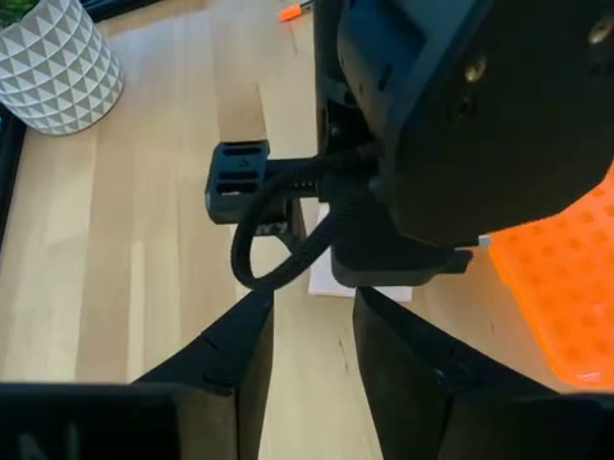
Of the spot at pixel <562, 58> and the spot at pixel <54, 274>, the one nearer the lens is the spot at pixel <562, 58>.
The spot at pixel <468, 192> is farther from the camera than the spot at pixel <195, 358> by 4.9 cm.
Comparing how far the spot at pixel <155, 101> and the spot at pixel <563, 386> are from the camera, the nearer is the spot at pixel <563, 386>.
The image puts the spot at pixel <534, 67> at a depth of 9.4 cm.
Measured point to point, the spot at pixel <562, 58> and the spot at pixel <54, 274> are 40.8 cm apart.
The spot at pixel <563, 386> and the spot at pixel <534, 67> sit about 24.3 cm from each other.
